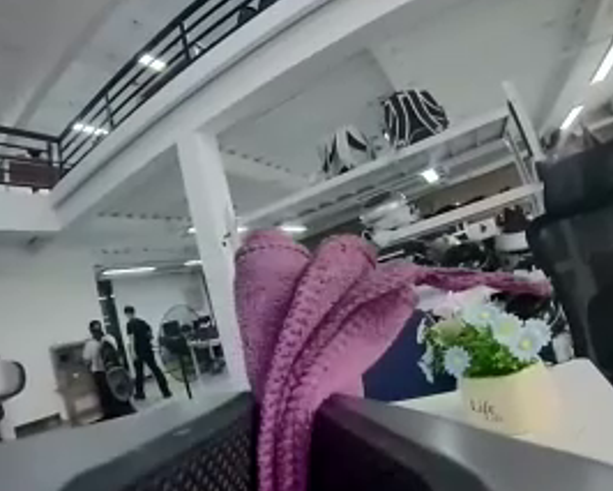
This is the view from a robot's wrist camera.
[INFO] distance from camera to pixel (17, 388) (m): 0.20
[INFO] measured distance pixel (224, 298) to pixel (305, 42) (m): 1.78
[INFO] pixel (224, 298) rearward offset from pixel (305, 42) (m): 0.38
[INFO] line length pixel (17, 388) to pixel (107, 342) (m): 5.05
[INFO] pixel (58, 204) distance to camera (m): 3.56
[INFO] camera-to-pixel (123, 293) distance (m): 4.90
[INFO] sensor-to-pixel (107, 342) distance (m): 4.37
